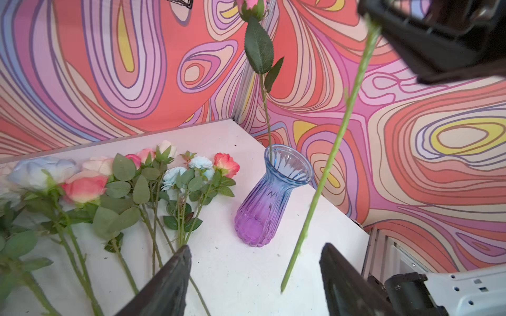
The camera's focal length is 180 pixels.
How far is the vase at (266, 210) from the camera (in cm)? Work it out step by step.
True size ~ 22.6 cm
Opposite edges: (251, 245), (295, 150)
Size in the image = sqrt((295 - 251)**2 + (245 - 150)**2) = 105 px
Distance = focal length * true size / size in the image = 180 * 22.6 / 105 = 38.7 cm
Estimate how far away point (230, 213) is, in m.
0.468
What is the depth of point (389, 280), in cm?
33.8
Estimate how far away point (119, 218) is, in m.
0.339
